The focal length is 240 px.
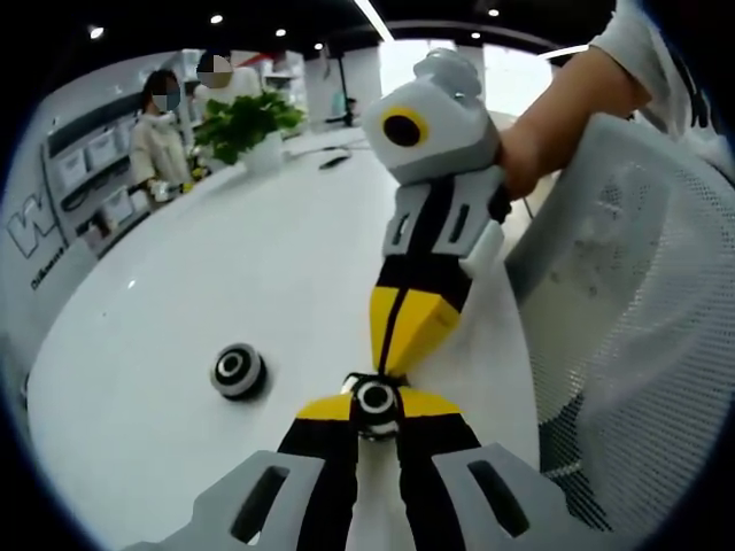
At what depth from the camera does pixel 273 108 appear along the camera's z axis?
0.551 meters

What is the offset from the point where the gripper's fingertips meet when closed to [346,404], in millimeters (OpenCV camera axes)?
(-15, -6, -20)

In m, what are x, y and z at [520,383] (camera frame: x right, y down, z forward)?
(0.097, 0.067, 0.129)

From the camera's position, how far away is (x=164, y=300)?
0.763 feet

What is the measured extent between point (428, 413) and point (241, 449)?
12.1 cm

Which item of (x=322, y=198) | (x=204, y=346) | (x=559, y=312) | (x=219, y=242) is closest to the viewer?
(x=204, y=346)

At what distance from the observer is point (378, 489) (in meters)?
0.094

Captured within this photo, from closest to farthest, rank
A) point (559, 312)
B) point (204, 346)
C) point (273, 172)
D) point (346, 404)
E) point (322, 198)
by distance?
point (346, 404)
point (204, 346)
point (322, 198)
point (273, 172)
point (559, 312)

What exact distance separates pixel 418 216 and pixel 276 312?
14.3cm

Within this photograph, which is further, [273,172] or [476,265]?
[273,172]

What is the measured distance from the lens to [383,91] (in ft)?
12.034

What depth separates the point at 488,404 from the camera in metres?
0.123

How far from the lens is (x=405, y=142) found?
0.117 metres

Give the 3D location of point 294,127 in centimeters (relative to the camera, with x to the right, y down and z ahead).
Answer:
(-25.1, -49.6, 64.6)

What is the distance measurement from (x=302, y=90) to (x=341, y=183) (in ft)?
14.740

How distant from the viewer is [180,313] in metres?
0.210

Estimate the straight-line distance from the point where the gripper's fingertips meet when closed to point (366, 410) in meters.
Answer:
0.010

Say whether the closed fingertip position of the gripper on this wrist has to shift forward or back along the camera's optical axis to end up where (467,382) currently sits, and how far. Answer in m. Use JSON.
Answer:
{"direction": "forward", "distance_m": 0.022}

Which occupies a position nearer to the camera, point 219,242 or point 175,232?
point 219,242

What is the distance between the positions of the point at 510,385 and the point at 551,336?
1.298 meters

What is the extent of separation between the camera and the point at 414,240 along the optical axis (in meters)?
0.139

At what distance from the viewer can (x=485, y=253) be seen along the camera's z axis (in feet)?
0.357

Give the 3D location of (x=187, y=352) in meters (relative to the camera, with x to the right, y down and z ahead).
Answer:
(-0.169, 0.065, 0.170)

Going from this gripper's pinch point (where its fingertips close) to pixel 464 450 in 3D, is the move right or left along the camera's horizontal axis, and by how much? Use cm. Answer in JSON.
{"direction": "right", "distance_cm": 2.4}

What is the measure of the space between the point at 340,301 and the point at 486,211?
0.138 meters

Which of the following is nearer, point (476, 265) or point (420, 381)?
point (476, 265)

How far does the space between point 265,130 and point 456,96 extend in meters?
0.709
